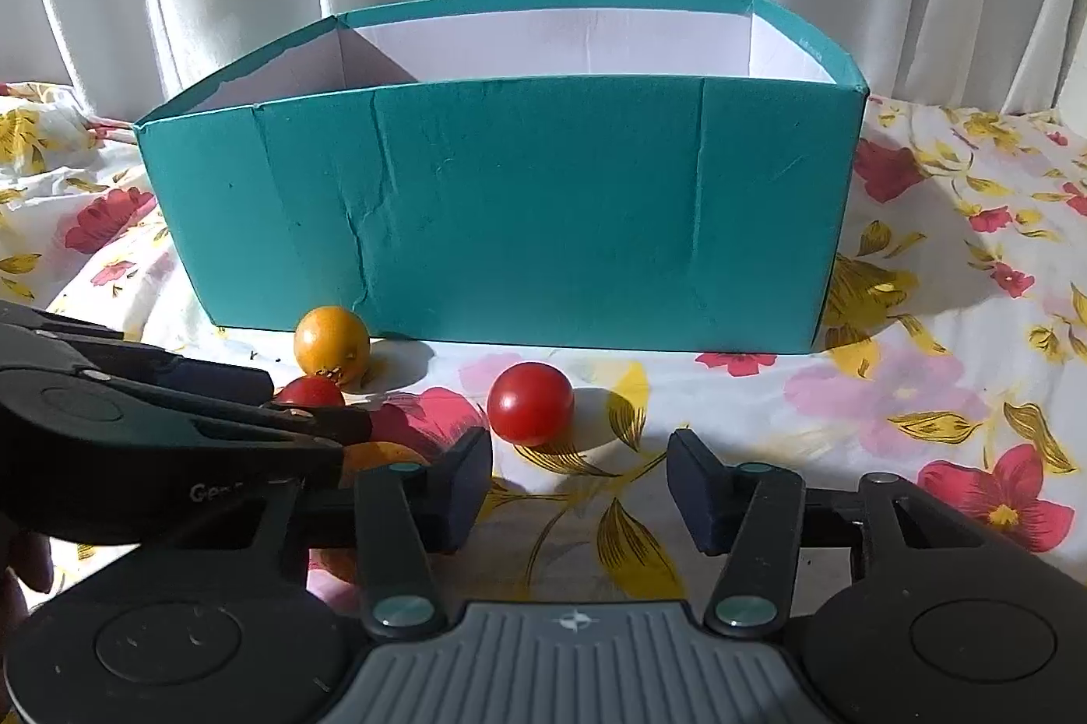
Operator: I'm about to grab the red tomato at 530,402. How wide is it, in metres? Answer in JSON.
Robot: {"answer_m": 0.029}
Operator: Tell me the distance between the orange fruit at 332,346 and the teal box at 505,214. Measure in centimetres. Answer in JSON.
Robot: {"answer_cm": 8.1}
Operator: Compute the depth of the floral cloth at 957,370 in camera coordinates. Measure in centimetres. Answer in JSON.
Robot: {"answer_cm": 20.7}
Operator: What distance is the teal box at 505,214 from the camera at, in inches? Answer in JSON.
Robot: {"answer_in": 7.7}
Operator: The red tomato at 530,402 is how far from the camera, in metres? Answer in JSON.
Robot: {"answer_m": 0.185}
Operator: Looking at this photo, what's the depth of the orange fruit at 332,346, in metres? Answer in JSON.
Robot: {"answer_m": 0.202}
